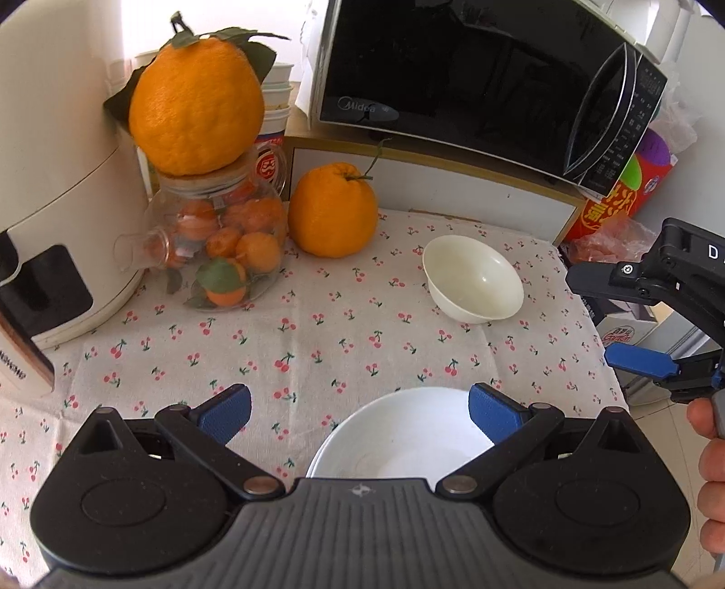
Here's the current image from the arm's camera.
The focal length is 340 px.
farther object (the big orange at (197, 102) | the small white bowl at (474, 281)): The small white bowl
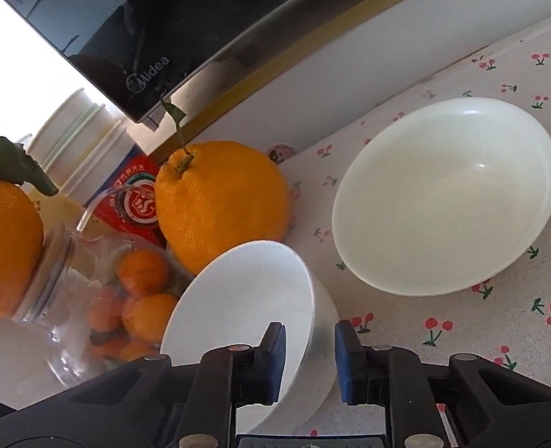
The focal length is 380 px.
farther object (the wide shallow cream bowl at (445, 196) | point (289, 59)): Point (289, 59)
